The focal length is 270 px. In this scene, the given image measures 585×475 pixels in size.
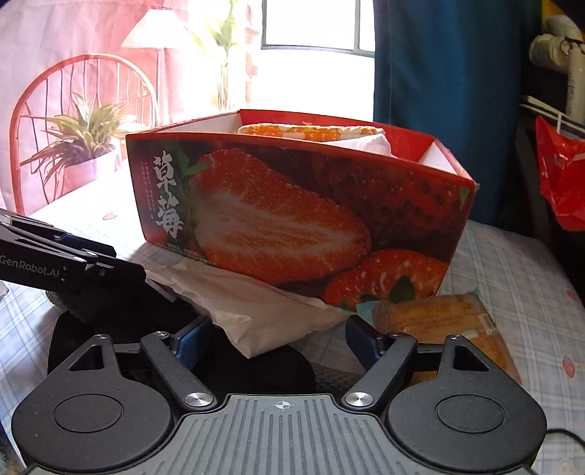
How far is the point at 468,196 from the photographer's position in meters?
0.134

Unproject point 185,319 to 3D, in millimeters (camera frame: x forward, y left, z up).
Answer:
(173, 63, -43)

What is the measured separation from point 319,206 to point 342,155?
1.59 inches

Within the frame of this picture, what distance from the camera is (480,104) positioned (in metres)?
0.303

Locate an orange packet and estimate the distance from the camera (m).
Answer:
(438,321), 0.153 m

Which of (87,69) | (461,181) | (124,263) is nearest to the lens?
(461,181)

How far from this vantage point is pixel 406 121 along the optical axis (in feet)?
1.356

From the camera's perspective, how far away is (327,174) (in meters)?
0.168

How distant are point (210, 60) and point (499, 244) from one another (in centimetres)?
90.5

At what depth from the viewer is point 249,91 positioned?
0.910m

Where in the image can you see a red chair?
(26,97)

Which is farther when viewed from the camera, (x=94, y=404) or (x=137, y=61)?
(x=137, y=61)

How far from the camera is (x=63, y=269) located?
0.105 metres

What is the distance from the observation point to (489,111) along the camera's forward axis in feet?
0.988

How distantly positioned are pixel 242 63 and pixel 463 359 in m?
1.070

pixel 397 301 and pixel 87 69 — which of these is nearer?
pixel 397 301

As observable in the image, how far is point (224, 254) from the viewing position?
250 mm

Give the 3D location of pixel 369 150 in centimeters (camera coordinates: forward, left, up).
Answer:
(18.3, -6.7, 7.8)

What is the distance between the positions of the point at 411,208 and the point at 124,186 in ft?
1.652
